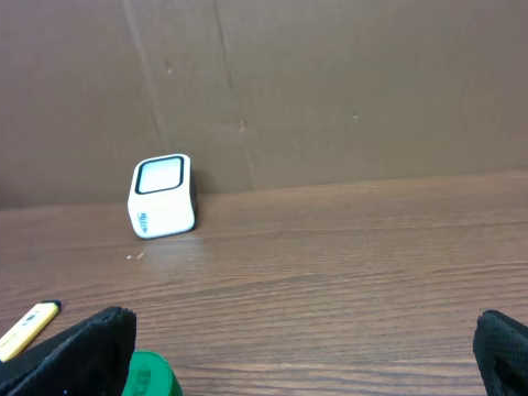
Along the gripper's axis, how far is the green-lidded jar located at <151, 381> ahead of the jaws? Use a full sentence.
The axial distance from the jaws to the green-lidded jar located at <151, 381> is 7.0 cm.
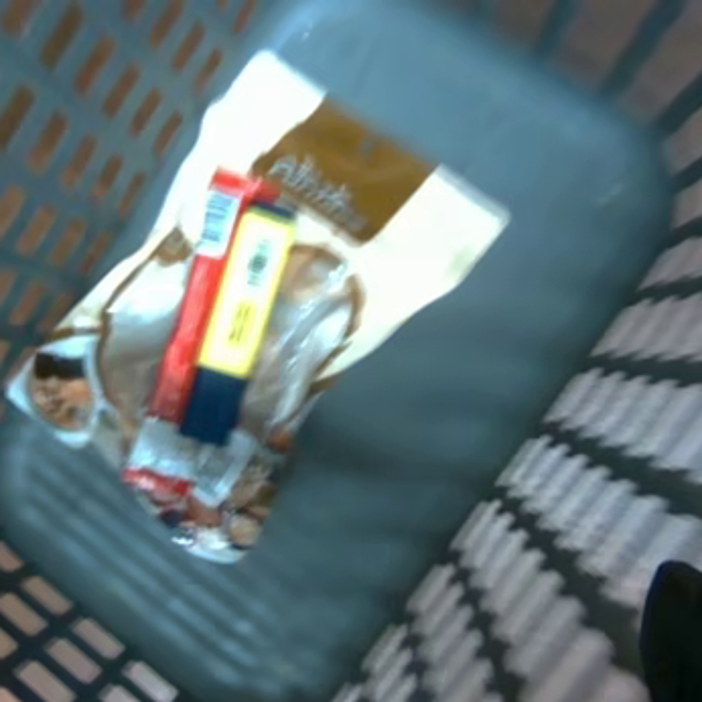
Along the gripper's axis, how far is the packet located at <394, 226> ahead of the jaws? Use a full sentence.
The axial distance from the jaws to the packet located at <394, 226> is 24.3 cm.
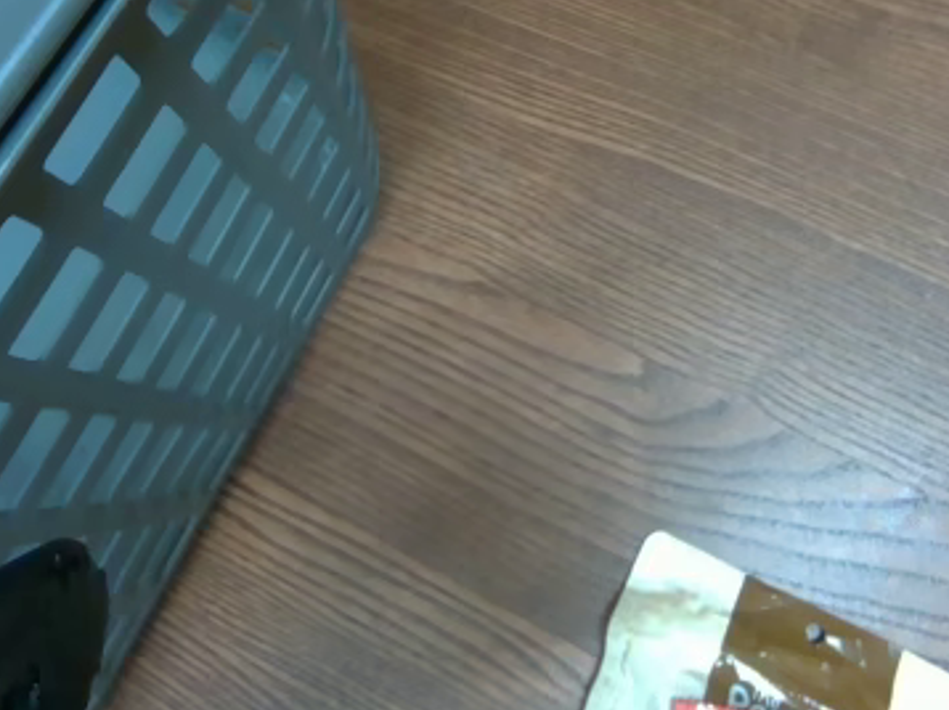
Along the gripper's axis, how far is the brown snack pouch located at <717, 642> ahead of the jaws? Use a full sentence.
The axial distance from the jaws to the brown snack pouch located at <717, 642> is 17.7 cm.
